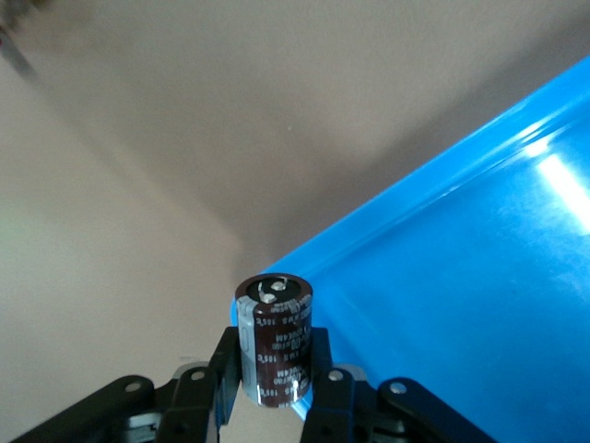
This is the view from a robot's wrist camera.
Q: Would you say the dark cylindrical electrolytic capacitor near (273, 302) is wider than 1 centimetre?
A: yes
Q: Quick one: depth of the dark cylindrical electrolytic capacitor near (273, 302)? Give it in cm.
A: 13.1 centimetres
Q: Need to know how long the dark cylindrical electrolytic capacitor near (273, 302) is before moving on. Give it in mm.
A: 51 millimetres
